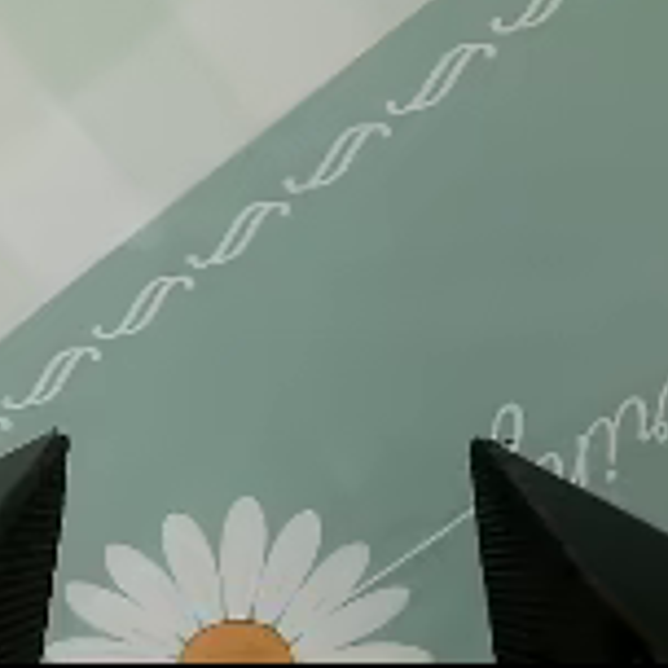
The point at (626, 388) is how far from the point at (353, 428) in cm? Best guess: 8.1 centimeters.
How far off is the point at (2, 204) from whoever took this picture in cm? The camera is 28.4 centimeters from the point at (2, 204).
Looking at this photo, what's the depth of the point at (643, 309) in cm? That's 30.9 centimeters.
Need depth of the point at (274, 213) from the camera. Answer in cm. I'd estimate 29.2 centimeters.
Please report the distance between the lens and the point at (353, 428). Answer in cm. The depth is 31.3 centimeters.
From where this photo was taken, how far away is the point at (626, 388) in cm? 31.6 centimeters.
What distance separates the point at (2, 204) from the point at (599, 252) in cm? Straight line: 16.7 centimeters.
Compute the depth of the point at (599, 252) in camera coordinates. Answer in cm. It's about 30.3 centimeters away.
